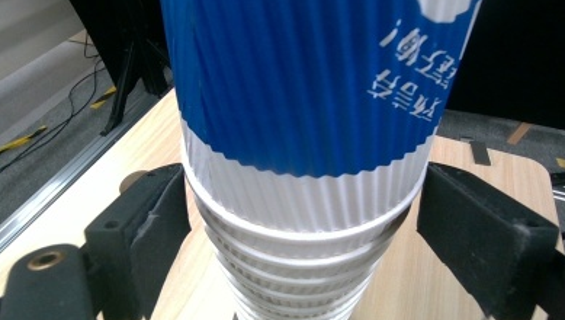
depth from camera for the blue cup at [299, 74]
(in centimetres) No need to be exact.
Looks like 5 centimetres.

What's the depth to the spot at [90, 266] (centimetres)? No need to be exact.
Its depth is about 6 centimetres.

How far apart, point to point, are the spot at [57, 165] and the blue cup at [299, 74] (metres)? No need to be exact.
It comes to 1.54 metres.

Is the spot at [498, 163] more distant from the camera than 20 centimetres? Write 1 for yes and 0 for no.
1

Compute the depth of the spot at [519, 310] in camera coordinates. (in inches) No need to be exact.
3 inches from the camera.

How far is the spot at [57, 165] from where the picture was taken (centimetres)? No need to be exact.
The spot at [57, 165] sits about 127 centimetres away.

